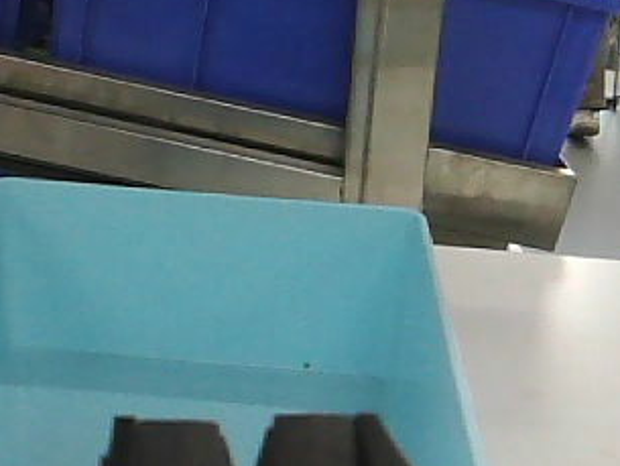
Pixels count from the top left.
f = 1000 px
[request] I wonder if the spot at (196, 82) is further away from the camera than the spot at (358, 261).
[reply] Yes
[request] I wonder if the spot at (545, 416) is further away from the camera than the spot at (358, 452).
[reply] Yes
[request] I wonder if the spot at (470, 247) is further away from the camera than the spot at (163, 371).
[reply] Yes
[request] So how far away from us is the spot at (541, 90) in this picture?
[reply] 0.795 m
